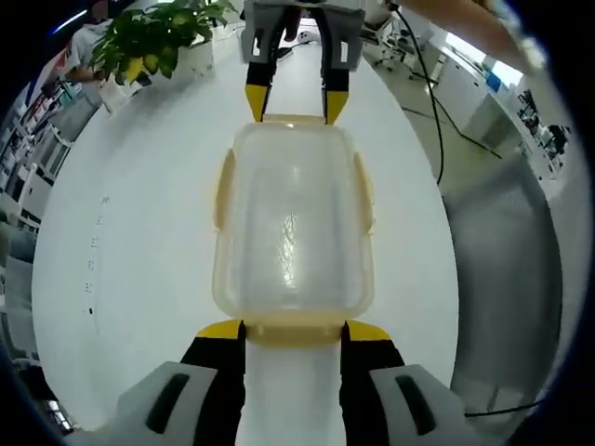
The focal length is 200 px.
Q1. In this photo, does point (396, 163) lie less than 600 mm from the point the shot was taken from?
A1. Yes.

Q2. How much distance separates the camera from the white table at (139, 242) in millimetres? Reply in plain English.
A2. In this image, the depth of the white table at (139, 242) is roughly 219 mm.

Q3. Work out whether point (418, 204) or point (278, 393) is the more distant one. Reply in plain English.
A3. Seen from the camera, of point (418, 204) and point (278, 393) the further one is point (418, 204).

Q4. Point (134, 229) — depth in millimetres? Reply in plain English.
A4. Point (134, 229) appears at a camera distance of 226 mm.

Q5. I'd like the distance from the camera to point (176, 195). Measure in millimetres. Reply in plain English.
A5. The range from the camera to point (176, 195) is 244 mm.

